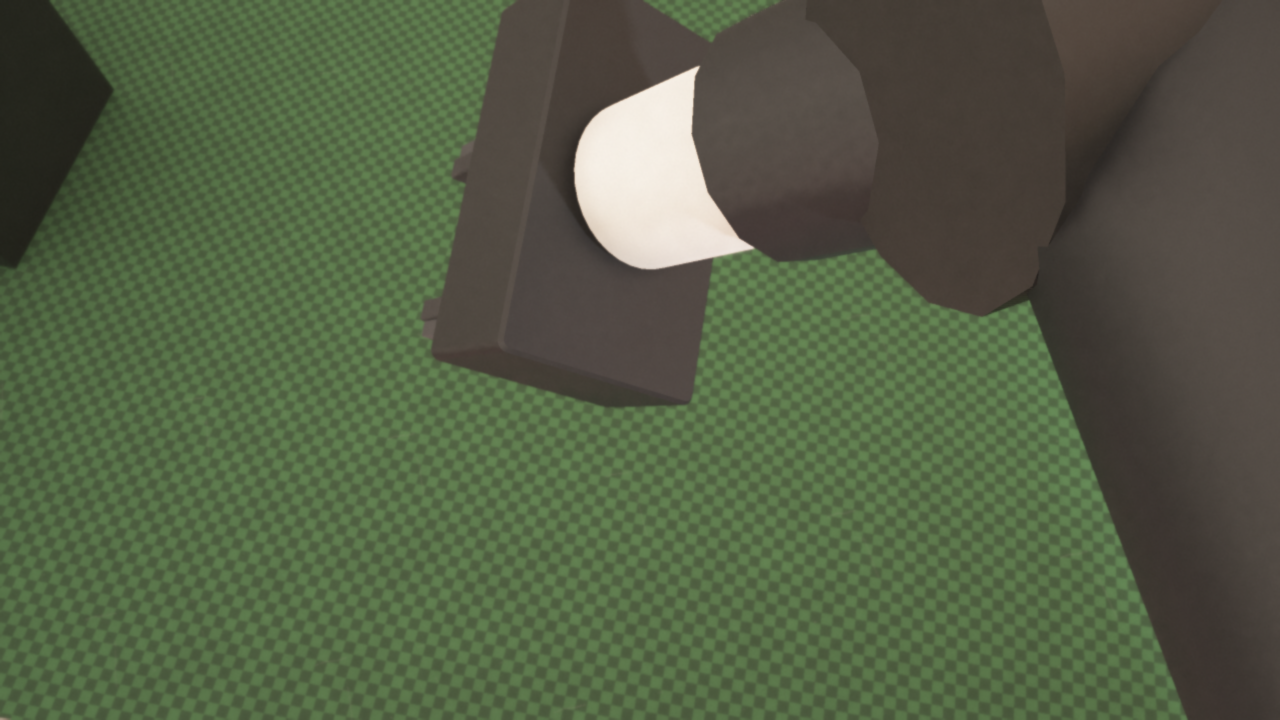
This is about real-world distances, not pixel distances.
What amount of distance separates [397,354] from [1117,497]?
56.65 inches

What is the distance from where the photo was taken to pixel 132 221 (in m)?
1.58

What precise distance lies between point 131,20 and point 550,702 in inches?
58.50

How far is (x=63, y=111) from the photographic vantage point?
62.45 inches

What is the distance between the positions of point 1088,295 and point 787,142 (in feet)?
0.22

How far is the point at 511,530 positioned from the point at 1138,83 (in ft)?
4.27

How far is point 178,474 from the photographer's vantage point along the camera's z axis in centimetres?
139.2

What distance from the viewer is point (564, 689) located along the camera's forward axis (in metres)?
1.26

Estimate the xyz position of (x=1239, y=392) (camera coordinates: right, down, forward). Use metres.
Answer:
(0.058, 0.003, 0.090)

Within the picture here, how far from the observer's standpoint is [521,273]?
0.21 meters

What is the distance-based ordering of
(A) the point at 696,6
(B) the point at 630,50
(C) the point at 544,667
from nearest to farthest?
(B) the point at 630,50, (C) the point at 544,667, (A) the point at 696,6

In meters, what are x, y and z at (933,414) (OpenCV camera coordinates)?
(0.450, 0.083, 1.437)

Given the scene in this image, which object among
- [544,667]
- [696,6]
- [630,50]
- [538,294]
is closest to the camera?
[538,294]

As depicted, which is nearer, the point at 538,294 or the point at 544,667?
the point at 538,294

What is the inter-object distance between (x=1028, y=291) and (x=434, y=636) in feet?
4.18

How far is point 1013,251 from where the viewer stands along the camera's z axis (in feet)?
0.41

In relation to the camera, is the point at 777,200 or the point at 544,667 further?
the point at 544,667

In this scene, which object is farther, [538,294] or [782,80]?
[538,294]

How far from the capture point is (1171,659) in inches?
3.93

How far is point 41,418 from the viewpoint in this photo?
56.28 inches

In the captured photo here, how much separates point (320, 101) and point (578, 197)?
5.374 ft

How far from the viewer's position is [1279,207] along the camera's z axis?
94 mm

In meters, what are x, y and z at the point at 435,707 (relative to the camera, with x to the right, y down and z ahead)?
(-0.273, 0.464, 1.252)
